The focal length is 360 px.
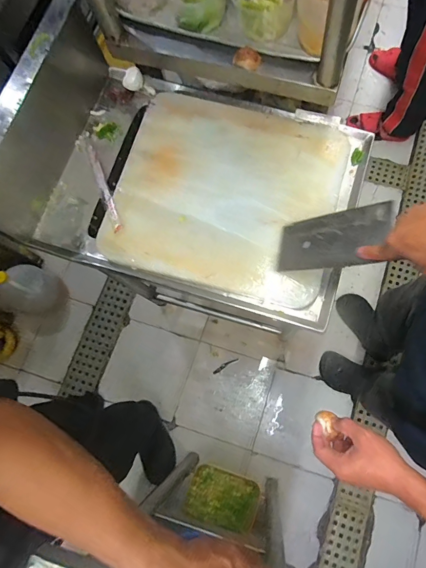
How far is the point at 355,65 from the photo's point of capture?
1.619 metres

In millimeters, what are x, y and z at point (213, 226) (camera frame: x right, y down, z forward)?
(5, -101, 642)

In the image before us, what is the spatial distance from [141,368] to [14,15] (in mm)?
1270

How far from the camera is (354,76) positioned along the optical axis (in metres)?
1.628

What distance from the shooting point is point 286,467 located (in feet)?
3.982

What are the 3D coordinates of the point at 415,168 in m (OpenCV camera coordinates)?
(0.833, -0.475, 1.385)

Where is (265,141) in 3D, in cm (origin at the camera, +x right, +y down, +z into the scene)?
(9.9, -26.0, 65.3)

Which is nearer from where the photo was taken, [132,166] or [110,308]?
[132,166]

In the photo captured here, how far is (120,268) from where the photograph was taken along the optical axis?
665mm

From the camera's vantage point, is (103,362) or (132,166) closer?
(132,166)

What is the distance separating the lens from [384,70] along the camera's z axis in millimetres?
1440

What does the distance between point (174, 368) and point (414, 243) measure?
116.2 cm

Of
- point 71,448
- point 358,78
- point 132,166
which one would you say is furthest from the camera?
point 358,78

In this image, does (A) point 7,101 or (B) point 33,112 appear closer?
(A) point 7,101

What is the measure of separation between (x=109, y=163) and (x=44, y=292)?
2.458 ft

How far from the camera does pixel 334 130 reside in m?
0.662

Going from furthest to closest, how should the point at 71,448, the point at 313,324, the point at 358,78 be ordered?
the point at 358,78 → the point at 313,324 → the point at 71,448

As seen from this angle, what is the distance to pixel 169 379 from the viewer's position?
1.404m

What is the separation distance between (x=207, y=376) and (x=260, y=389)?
194mm

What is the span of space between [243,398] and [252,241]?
2.725ft

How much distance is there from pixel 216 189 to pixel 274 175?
10.8 cm

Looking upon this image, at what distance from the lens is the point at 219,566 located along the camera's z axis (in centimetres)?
38.2

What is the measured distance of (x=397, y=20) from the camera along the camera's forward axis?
155.4 cm
